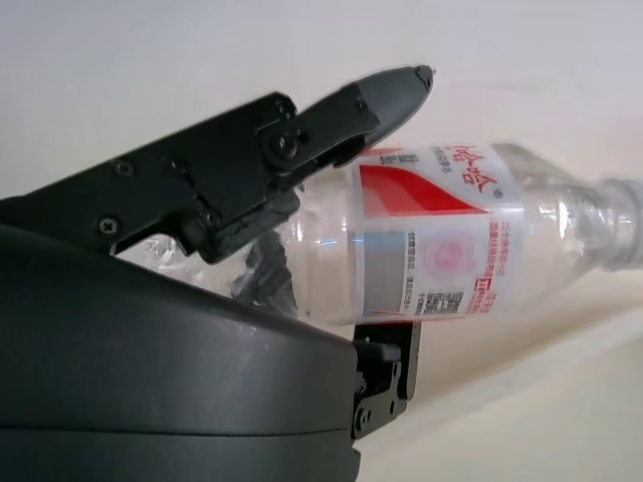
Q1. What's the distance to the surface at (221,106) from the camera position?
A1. Around 0.280m

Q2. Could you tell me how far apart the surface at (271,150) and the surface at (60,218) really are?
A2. Around 0.040m

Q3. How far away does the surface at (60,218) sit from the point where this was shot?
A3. Around 0.066m

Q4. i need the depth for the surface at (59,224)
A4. Around 0.066m

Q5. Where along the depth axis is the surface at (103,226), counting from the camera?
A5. Around 0.069m

